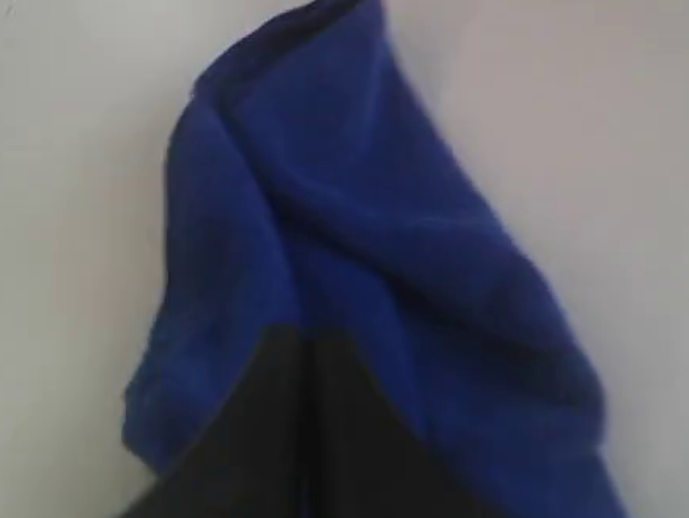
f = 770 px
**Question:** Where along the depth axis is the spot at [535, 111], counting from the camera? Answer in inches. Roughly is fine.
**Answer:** Estimated at 12 inches.

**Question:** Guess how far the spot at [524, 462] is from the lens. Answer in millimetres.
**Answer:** Roughly 250 millimetres from the viewpoint.

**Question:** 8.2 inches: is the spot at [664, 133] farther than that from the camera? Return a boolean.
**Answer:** True

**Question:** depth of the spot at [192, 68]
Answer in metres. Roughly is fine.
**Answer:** 0.33 metres from the camera.

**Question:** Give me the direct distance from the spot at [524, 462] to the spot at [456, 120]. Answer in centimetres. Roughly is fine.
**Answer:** Just about 14 centimetres.

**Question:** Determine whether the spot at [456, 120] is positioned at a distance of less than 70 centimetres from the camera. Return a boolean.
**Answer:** True

